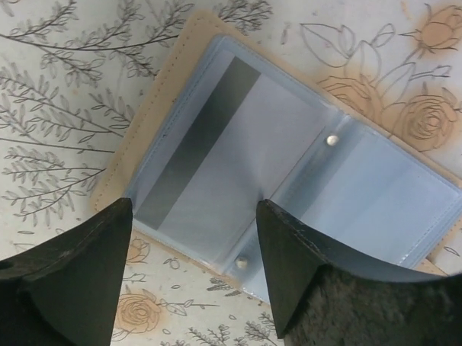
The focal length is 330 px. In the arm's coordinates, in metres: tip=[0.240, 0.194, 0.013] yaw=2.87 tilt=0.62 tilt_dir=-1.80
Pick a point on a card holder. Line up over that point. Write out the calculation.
Card holder: pixel (253, 139)
Going straight down, the gripper lands at: (194, 200)
Gap right in the image ≈ 0.026 m
Gap up in the image ≈ 0.030 m
Image right, in the arm's axes = (cos(yaw), sin(yaw)) = (cos(2.87), sin(2.87)) = (-0.963, 0.268)
Image up, in the arm's axes = (-sin(yaw), cos(yaw)) = (-0.268, -0.963)
Move = gap right × image right + gap up × image up = 0.026 × (-0.963, 0.268) + 0.030 × (-0.268, -0.963) = (-0.033, -0.022) m
Goal = tip + move = (0.240, 0.194) + (-0.033, -0.022) = (0.207, 0.172) m
Length of the move = √((-0.033)² + (-0.022)²) = 0.040 m
Already lined up (within 0.02 m)? 0.040 ≥ 0.02, so no
